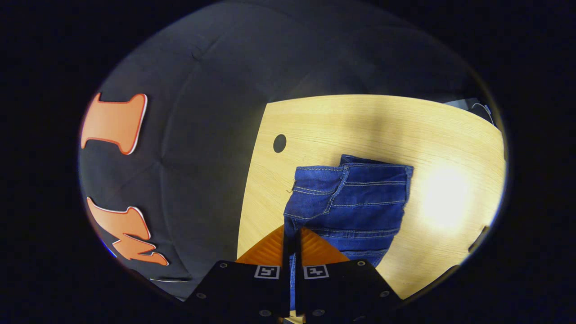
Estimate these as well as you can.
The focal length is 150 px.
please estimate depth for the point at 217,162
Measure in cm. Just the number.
39.5

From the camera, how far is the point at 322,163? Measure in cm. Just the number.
30.4

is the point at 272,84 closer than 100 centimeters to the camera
Yes

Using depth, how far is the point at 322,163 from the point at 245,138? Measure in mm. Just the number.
272

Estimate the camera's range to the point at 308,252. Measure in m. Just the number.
0.088

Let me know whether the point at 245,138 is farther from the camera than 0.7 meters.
No

